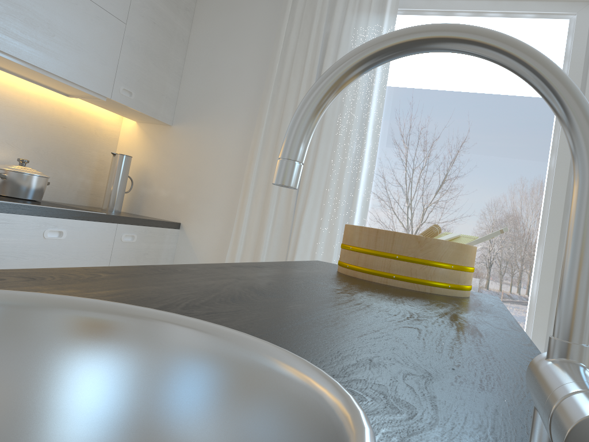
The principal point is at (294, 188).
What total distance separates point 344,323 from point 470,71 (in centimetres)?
251

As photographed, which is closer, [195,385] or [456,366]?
[195,385]

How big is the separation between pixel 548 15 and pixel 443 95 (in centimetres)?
67

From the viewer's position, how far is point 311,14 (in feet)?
9.83

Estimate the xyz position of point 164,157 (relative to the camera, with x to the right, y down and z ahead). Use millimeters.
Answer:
(-837, -198, 3272)

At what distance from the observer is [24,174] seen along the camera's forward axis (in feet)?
7.93

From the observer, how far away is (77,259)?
2.38 metres

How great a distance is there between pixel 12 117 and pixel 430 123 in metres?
2.23

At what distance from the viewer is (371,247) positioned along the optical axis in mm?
1332

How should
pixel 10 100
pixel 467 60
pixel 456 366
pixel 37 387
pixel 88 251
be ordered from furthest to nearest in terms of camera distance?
1. pixel 467 60
2. pixel 10 100
3. pixel 88 251
4. pixel 456 366
5. pixel 37 387

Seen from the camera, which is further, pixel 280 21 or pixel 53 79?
pixel 280 21

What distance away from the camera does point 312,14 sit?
2990 millimetres

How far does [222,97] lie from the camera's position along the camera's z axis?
10.5 ft

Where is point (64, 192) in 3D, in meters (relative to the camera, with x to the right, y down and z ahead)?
(-1.37, 0.02, 3.02)

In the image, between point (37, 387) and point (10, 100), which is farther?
point (10, 100)

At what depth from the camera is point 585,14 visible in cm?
263

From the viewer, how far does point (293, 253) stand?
9.15ft

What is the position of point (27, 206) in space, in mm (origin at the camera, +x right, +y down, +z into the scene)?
(-1084, 71, 2066)

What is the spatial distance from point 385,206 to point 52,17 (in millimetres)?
1914

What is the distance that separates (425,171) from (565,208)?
2.36 ft

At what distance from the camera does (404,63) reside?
2941 mm

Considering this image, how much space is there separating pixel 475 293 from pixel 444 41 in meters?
1.46

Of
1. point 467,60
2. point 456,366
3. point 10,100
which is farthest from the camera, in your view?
point 467,60
